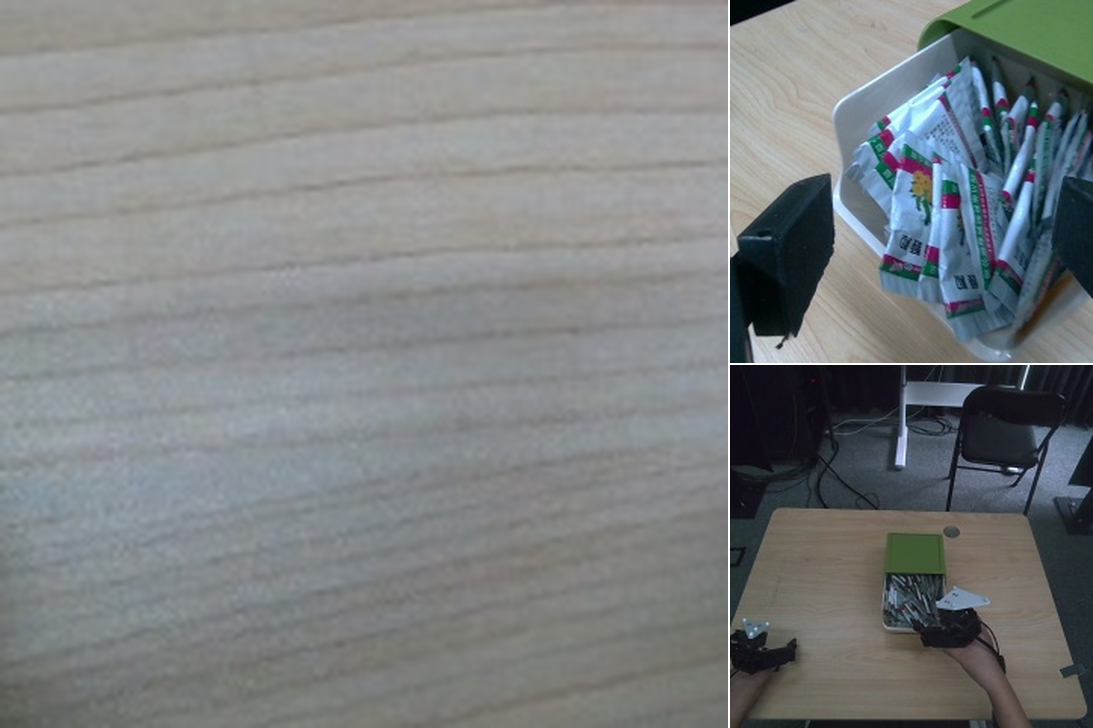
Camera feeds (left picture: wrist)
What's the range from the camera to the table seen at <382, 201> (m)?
About 0.119 m.
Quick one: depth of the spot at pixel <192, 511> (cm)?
Looks like 10.2 cm.
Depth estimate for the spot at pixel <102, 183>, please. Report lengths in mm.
120 mm, roughly.
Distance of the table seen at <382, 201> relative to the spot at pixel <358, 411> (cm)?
That's roughly 2.6 cm.
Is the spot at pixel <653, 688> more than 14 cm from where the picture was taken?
no
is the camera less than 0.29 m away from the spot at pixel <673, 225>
yes
